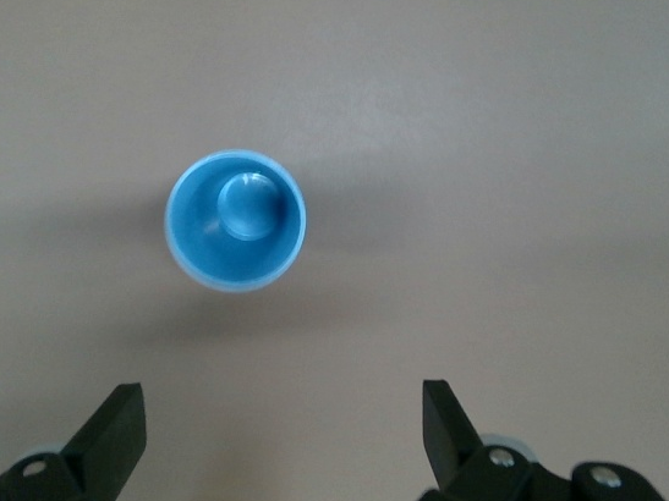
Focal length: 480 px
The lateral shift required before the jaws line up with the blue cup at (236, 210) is 2.0 inches left.
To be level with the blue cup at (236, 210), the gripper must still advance 8.9 inches.
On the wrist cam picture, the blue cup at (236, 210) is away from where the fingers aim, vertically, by 1.6 inches up.
